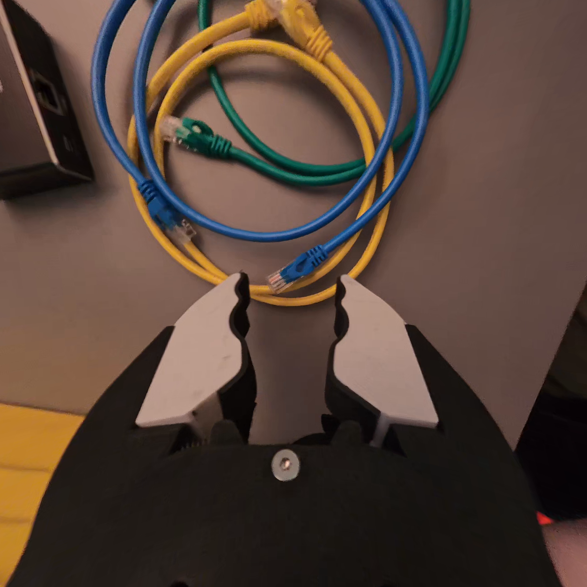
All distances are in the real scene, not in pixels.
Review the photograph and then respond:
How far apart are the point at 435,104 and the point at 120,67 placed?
190 millimetres

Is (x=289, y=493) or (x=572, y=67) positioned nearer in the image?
(x=289, y=493)

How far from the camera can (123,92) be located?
14.9 centimetres

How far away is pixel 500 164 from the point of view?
163mm

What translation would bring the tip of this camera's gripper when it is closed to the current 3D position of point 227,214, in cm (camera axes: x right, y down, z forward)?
(-4.4, -4.4, 2.0)

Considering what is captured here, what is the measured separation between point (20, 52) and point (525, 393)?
1.264 ft

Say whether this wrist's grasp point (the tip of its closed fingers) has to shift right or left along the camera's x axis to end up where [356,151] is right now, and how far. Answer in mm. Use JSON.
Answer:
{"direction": "right", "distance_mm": 41}

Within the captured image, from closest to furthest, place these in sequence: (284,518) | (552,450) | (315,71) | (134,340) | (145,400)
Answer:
(284,518) → (145,400) → (315,71) → (134,340) → (552,450)

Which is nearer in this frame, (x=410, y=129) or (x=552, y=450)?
(x=410, y=129)

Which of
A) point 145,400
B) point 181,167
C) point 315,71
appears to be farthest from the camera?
point 181,167

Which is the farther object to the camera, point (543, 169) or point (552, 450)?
point (552, 450)

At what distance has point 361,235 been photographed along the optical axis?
0.170 meters

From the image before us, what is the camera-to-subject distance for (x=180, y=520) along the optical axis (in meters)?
0.043

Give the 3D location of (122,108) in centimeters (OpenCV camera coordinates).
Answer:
(-10.5, -11.3, 15.0)

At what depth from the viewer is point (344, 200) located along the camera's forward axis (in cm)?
14.4

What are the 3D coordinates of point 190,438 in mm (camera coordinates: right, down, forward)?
(-27, 38, 64)

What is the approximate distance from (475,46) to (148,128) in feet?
0.674

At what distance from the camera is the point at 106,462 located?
54 mm

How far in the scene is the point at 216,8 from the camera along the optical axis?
0.142 m

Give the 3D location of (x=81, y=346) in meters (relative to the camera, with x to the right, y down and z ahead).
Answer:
(-0.153, 0.038, 0.178)

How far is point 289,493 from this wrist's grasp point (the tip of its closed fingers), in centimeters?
10.8

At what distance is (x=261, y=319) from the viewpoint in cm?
17.9

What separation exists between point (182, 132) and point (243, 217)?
0.186 feet

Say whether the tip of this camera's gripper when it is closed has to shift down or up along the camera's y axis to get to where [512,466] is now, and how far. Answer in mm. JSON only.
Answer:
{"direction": "down", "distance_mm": 46}

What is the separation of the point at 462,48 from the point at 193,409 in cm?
22.6

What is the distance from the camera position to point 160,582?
0.121 ft

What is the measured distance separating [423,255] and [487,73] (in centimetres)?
11.5
